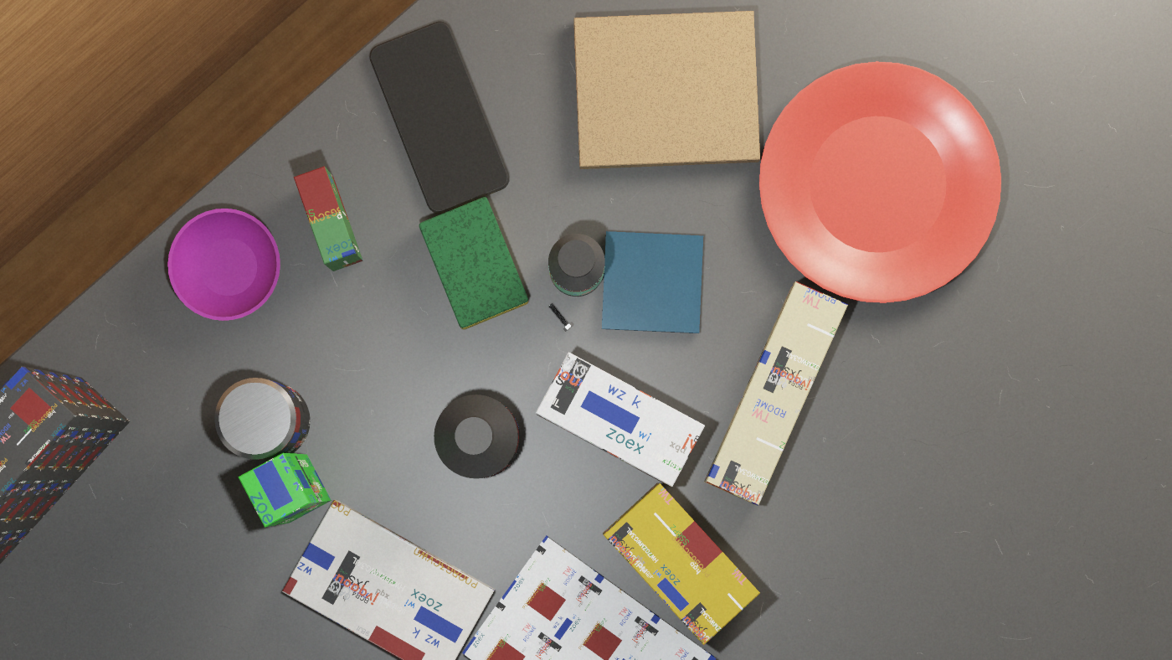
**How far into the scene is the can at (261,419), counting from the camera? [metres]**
Approximately 2.16 m

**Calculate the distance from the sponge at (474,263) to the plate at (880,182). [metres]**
Approximately 0.35 m

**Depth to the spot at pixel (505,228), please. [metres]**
Approximately 2.29 m

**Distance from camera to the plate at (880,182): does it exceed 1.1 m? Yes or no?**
Yes

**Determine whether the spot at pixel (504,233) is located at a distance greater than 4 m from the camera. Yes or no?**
No

